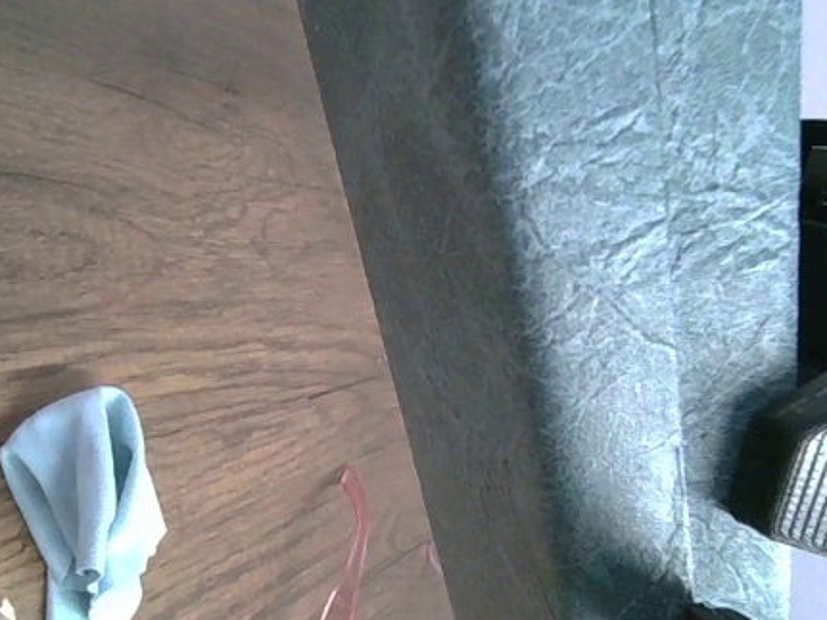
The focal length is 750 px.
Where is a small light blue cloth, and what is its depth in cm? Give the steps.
Pixel: (79, 482)
Opposite edges: (32, 529), (156, 496)
Apparent span = sqrt((156 - 32)**2 + (529 - 496)**2) = 128 px
Physical span ~ 4.2 cm
Distance = focal length * physical span / apparent span = 750 * 4.2 / 128 = 24.6 cm
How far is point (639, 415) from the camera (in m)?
0.082
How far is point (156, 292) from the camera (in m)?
0.304
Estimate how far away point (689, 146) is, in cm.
7.3
